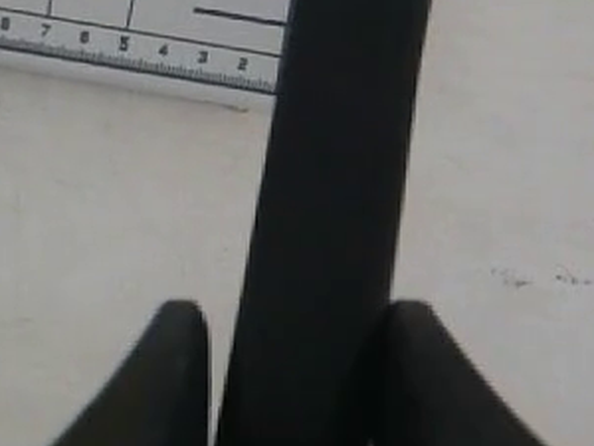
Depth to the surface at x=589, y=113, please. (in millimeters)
280 millimetres
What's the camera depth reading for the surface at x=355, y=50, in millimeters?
119 millimetres
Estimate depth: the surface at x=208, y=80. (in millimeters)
243 millimetres
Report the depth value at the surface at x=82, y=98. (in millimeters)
281 millimetres
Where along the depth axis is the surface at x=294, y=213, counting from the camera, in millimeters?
112 millimetres
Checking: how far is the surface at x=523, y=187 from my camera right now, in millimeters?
281 millimetres
